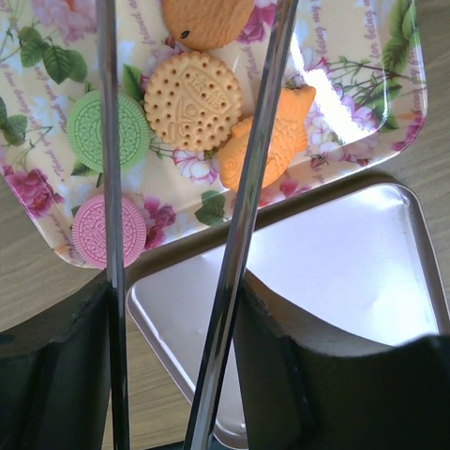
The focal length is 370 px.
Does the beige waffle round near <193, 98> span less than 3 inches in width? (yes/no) yes
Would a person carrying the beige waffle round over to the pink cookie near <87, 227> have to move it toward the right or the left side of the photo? left
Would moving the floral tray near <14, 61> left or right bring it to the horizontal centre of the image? right
